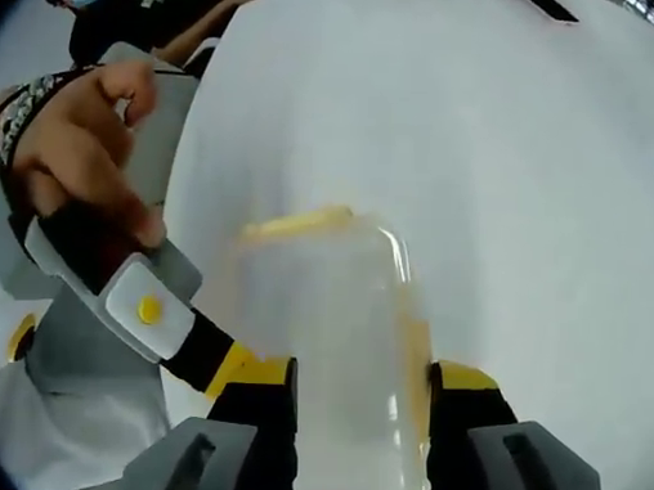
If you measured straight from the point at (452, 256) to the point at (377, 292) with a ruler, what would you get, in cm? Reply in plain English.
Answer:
The distance is about 6 centimeters.
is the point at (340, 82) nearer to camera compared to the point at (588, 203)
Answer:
no
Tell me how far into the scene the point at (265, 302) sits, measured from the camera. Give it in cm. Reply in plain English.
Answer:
Around 22 centimeters.
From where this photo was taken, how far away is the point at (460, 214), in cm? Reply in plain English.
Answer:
18 centimeters from the camera.
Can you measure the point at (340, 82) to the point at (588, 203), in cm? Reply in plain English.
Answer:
Approximately 26 centimeters.
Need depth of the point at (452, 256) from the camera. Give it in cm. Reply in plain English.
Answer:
I'd estimate 18 centimeters.
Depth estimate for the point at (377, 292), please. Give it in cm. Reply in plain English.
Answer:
19 centimeters.
